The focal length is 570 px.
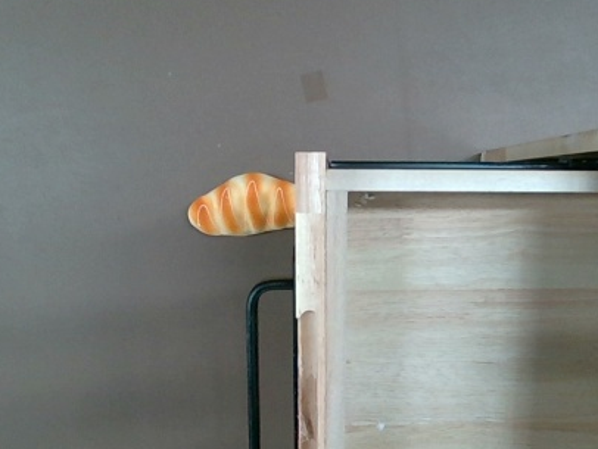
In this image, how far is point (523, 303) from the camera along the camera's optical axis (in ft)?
1.360

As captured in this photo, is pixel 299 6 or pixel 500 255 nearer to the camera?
pixel 500 255

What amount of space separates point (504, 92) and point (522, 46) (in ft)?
0.164

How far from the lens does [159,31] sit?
0.617m

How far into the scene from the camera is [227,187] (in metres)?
0.595

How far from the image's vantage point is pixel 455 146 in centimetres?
61.7

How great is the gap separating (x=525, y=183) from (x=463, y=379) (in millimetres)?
163

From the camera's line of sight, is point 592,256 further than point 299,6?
No

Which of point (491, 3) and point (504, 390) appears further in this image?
point (491, 3)

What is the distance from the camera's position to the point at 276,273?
630 mm

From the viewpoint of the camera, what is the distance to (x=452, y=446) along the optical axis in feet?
1.394

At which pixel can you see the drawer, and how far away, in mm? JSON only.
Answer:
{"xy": [480, 351], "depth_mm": 418}

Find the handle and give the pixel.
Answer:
(257,393)

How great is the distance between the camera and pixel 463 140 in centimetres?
61.6

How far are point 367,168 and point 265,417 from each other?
394 mm

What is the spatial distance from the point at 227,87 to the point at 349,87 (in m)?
0.129

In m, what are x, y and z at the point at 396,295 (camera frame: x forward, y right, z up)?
(0.417, 0.072, -0.052)

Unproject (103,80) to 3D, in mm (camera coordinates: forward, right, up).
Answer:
(622, -205, 151)

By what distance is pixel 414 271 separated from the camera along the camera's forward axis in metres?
0.415
